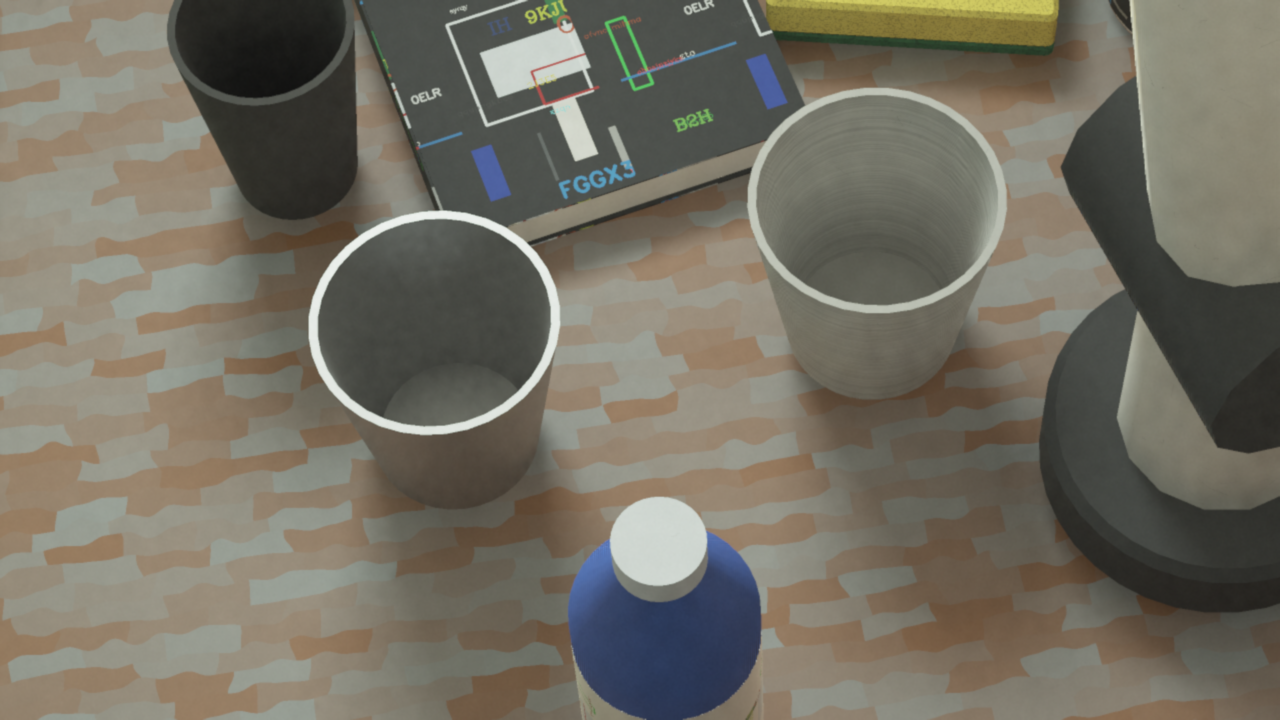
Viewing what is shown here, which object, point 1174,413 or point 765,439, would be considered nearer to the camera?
point 1174,413

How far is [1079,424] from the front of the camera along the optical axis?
1241 millimetres

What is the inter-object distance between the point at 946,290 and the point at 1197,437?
0.329 feet

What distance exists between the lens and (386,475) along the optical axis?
127.3 cm

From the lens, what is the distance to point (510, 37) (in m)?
1.34

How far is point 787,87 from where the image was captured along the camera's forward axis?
1325mm

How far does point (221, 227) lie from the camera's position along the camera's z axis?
4.370 feet

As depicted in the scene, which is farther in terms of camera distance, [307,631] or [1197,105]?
[307,631]

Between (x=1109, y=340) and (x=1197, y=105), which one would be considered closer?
(x=1197, y=105)

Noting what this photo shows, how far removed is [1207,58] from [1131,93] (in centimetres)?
16.1

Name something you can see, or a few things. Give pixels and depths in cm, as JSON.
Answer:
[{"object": "bottle", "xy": [666, 622], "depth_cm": 108.1}]

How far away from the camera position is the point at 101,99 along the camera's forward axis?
1.36m

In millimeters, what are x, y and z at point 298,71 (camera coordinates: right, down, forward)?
(-132, -111, 1325)

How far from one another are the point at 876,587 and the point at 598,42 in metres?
0.25

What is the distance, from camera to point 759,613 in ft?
3.65

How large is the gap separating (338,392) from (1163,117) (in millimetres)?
333

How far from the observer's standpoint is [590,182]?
1310 millimetres

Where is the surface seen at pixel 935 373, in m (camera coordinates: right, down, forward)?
(0.111, 0.005, 1.290)
